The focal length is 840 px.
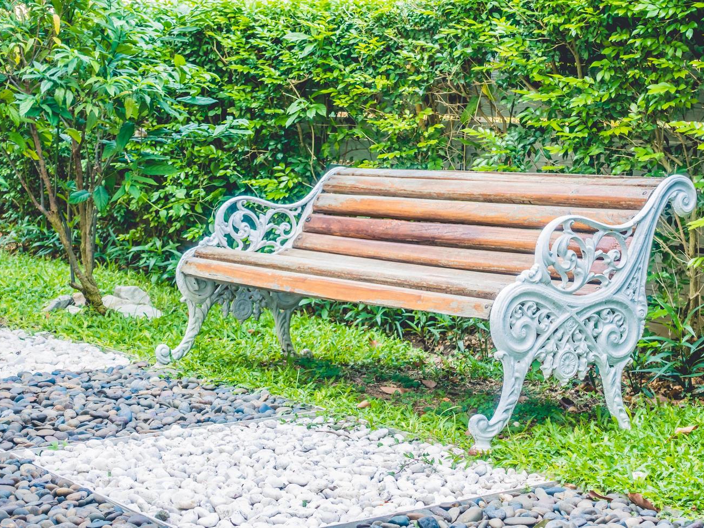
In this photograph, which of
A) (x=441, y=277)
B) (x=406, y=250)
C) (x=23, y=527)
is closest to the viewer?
(x=23, y=527)

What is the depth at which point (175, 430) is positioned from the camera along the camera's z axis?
355cm

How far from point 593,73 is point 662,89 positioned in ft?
2.02

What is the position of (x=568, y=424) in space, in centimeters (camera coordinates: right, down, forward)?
(94, 70, 364)

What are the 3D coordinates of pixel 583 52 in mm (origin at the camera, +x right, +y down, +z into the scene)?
(1229, -1122, 4431)

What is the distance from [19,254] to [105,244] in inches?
55.7

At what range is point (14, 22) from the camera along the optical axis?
5251 mm

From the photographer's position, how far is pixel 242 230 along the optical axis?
4.79 meters

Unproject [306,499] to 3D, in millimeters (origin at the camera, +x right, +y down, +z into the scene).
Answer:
(-152, 781, 2768)

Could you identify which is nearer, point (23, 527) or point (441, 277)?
point (23, 527)

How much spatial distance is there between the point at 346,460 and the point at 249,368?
5.26 ft

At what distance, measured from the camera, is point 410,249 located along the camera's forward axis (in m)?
4.30

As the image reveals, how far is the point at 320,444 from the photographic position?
3.39 metres

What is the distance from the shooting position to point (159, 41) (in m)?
6.42

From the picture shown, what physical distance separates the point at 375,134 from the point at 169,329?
6.35 ft

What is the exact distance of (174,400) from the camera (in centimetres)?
403

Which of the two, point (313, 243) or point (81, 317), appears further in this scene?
point (81, 317)

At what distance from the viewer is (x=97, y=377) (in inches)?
175

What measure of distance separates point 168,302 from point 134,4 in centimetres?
219

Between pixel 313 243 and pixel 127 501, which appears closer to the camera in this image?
pixel 127 501

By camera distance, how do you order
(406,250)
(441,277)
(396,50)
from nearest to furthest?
(441,277), (406,250), (396,50)

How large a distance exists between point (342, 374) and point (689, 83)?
2.35 m

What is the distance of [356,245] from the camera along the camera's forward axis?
15.0 ft
